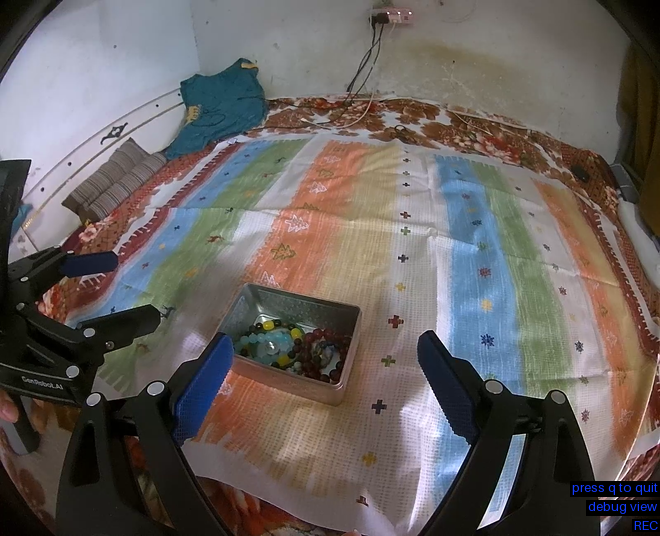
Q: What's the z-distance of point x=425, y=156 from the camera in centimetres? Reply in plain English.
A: Point x=425, y=156 appears at a camera distance of 62.1 centimetres.
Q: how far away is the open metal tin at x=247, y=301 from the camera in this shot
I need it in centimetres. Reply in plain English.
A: The estimated depth of the open metal tin at x=247, y=301 from the camera is 29.5 centimetres.
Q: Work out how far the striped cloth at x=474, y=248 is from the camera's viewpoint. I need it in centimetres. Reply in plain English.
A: Seen from the camera, the striped cloth at x=474, y=248 lies at a depth of 38.2 centimetres.
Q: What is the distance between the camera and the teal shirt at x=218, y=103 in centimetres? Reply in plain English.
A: The teal shirt at x=218, y=103 is at a depth of 83.5 centimetres.
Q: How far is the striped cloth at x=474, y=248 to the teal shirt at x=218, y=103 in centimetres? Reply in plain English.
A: distance from the striped cloth at x=474, y=248 to the teal shirt at x=218, y=103 is roughly 108.1 centimetres
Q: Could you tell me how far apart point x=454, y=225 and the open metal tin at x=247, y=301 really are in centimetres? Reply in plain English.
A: Going straight from point x=454, y=225 to the open metal tin at x=247, y=301 covers 37.5 centimetres.
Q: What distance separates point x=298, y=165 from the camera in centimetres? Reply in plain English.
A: The picture puts point x=298, y=165 at a depth of 59.9 centimetres.
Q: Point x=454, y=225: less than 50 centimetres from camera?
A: yes
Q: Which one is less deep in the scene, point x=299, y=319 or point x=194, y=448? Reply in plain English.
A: Of point x=299, y=319 and point x=194, y=448, the lower depth value goes to point x=194, y=448.
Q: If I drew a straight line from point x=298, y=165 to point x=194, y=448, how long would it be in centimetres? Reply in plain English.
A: The distance from point x=298, y=165 to point x=194, y=448 is 61.0 centimetres.
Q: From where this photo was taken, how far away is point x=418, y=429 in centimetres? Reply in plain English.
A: The camera is separated from point x=418, y=429 by 20.7 centimetres.
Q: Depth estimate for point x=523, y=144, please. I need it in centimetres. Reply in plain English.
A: Point x=523, y=144 is at a depth of 64.1 centimetres.
